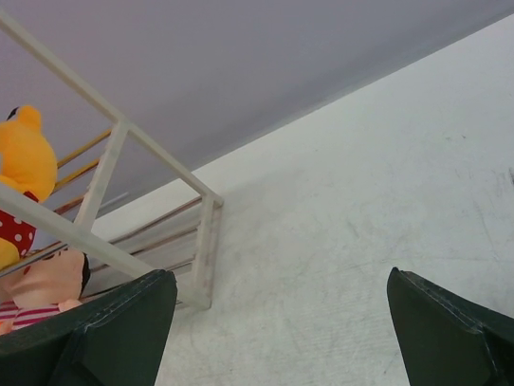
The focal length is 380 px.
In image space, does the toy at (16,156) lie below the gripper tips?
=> no
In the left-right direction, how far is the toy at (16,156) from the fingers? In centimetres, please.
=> left 28.9cm
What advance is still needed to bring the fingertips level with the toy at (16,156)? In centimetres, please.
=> 23.9cm
